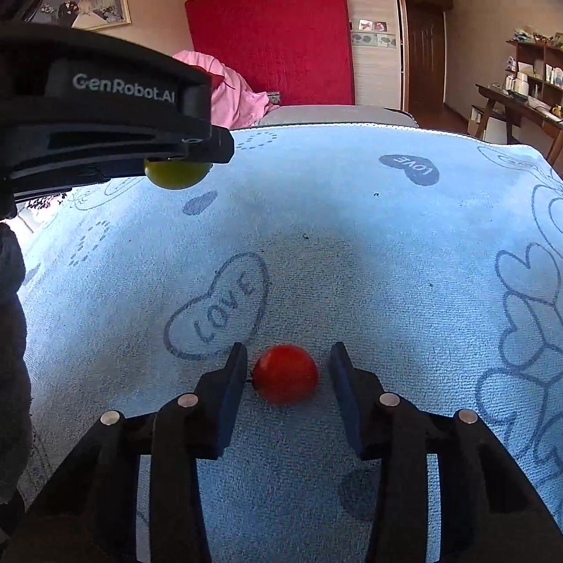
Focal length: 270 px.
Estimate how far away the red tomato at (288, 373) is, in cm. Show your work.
Physical size ≈ 2.8 cm
Endpoints: (252, 376), (317, 372)
Size in the image = √((317 - 252)² + (376 - 372)²) = 65 px
Distance from the camera = focal length · physical size / size in the image = 270 · 2.8 / 65 = 11.6 cm
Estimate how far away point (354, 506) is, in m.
0.079
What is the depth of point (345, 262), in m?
0.165
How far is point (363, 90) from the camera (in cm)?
235.6
